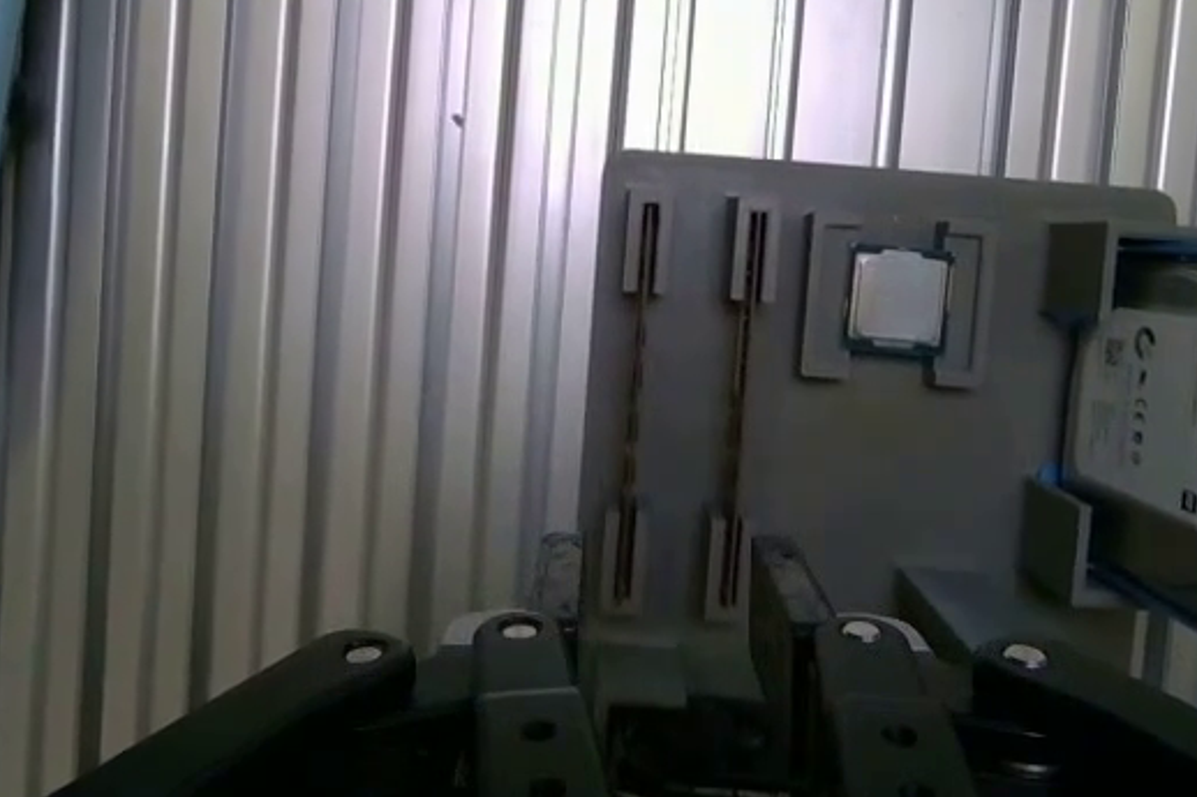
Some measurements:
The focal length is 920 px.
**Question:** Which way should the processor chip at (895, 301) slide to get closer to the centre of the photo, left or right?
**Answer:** Left.

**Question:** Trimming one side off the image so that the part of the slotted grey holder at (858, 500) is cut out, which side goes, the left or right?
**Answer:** Right.

